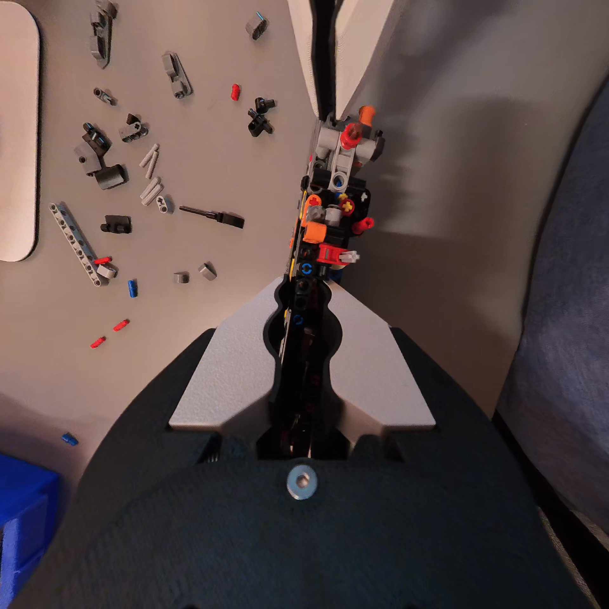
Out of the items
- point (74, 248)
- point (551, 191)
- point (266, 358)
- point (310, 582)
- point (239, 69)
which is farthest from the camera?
point (74, 248)

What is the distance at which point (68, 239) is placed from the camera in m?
0.237

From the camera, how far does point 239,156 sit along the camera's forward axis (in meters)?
0.216

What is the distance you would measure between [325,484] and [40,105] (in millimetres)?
377

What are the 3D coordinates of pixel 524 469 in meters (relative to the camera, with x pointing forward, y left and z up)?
(0.263, -0.227, -0.170)

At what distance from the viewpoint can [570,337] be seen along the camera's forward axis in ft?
0.506

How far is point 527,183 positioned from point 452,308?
0.105 metres

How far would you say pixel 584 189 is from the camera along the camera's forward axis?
150 mm

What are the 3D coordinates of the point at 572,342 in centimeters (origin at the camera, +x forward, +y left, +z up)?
(15.4, -16.1, -2.3)

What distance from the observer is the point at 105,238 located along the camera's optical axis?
241 millimetres

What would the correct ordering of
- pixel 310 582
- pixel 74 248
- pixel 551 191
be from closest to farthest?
1. pixel 310 582
2. pixel 551 191
3. pixel 74 248

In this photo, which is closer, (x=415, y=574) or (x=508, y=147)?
(x=415, y=574)

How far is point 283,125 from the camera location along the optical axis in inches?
8.21

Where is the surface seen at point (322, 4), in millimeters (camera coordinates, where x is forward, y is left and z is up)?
(90, -6, 105)

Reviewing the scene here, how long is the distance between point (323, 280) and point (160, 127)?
0.220 m

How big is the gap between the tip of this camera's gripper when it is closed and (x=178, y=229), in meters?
0.148

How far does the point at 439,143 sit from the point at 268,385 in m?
0.221

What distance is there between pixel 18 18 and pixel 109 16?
0.290ft

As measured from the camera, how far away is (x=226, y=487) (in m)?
0.048

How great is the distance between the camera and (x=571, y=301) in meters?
0.151

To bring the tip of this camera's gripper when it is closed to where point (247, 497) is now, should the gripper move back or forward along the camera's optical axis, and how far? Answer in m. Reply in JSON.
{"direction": "back", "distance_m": 0.105}

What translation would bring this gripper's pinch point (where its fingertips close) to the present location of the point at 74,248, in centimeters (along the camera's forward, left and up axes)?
(8.7, 21.5, 3.7)

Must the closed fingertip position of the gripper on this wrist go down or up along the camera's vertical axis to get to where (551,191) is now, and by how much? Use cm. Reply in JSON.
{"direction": "up", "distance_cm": 6.8}

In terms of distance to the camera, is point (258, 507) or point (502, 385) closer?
point (258, 507)

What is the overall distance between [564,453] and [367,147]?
26.0 cm

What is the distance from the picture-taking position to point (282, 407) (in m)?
0.120

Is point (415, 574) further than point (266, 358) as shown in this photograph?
No
